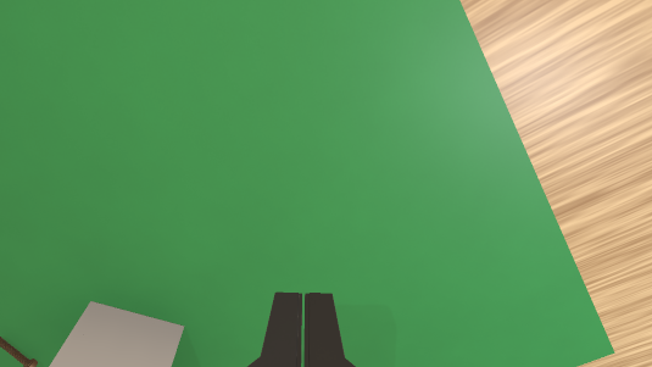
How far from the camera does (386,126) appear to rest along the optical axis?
170 mm

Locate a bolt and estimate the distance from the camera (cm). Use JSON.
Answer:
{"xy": [17, 355], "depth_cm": 22.5}

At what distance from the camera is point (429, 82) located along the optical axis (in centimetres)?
16.1

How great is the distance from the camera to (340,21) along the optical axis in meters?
0.147

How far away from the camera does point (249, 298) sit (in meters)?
0.217

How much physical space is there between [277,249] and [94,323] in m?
0.110

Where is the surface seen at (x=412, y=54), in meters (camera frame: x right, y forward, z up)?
(0.035, 0.155, 0.052)

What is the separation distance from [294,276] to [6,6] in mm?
174

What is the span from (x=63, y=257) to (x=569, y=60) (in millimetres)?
260

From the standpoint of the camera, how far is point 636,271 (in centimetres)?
22.2

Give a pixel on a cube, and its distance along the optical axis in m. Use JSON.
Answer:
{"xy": [112, 357], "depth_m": 0.192}

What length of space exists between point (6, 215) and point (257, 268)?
129 mm

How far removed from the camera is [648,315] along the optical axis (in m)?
0.241

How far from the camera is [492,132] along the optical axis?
0.174 metres

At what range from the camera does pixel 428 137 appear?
17.4 cm

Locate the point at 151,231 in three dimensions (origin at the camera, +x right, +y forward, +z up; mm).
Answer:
(-90, 191, -25)

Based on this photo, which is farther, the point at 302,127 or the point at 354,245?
the point at 354,245
